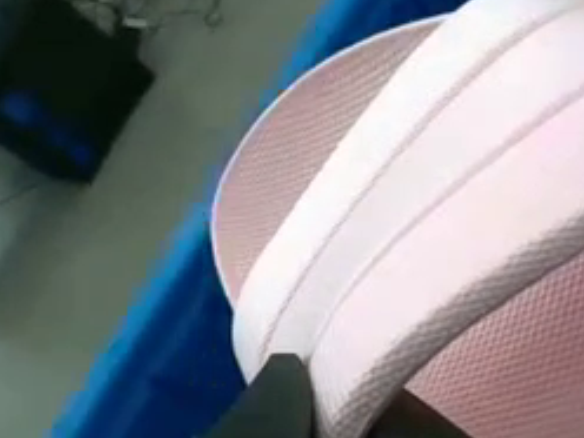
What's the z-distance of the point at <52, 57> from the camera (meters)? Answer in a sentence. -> It's roughly 2.46 meters from the lens.
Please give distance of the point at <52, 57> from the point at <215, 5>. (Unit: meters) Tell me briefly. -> Estimated: 0.59 meters.
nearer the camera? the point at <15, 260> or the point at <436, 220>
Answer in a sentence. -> The point at <436, 220> is the nearer one.
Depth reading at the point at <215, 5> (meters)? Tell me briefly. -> Somewhere near 2.66 meters.
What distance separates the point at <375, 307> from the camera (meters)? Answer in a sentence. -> That's 0.09 meters.
